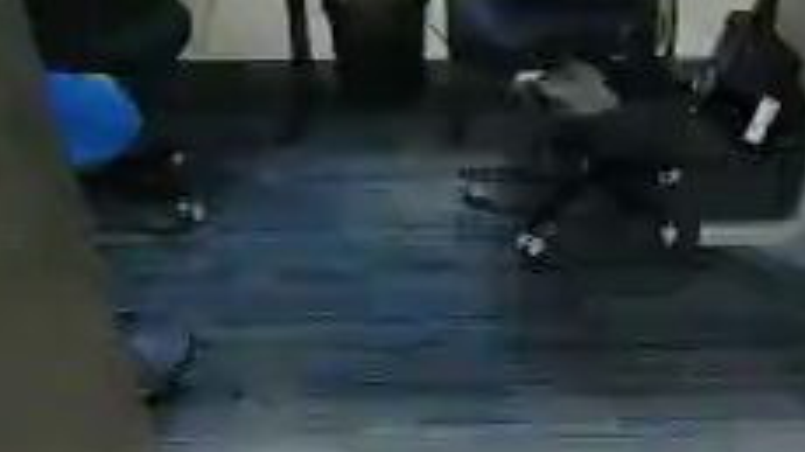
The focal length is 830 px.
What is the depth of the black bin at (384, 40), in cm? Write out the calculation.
True size ≈ 30.8 cm
Edges: (334, 40), (421, 40)
Size in pixels = 421 - 334 = 87 px
Depth = focal length · true size / size in pixels = 830 · 30.8 / 87 = 293.8 cm
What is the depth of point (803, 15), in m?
2.80
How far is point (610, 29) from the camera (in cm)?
191.5
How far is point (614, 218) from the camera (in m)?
2.29
